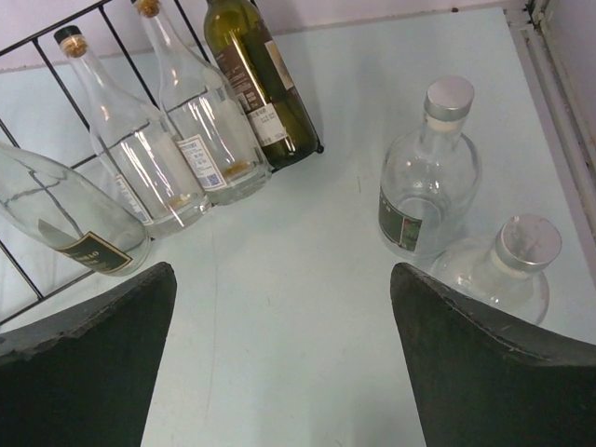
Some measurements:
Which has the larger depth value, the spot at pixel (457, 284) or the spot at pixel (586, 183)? Of the spot at pixel (457, 284) and the spot at pixel (586, 183), the one sitting further away is the spot at pixel (586, 183).
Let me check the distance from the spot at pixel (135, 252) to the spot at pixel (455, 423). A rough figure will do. The distance of the spot at pixel (135, 252) from the spot at pixel (455, 423) is about 0.47 m.
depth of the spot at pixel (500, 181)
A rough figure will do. The spot at pixel (500, 181) appears at a camera distance of 0.52 m.
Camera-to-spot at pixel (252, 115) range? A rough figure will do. The image puts the spot at pixel (252, 115) at a depth of 0.49 m.
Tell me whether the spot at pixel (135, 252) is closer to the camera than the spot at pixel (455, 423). No
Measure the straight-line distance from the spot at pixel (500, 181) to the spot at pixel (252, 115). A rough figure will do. As the crow flies, the spot at pixel (500, 181) to the spot at pixel (252, 115) is 0.32 m.
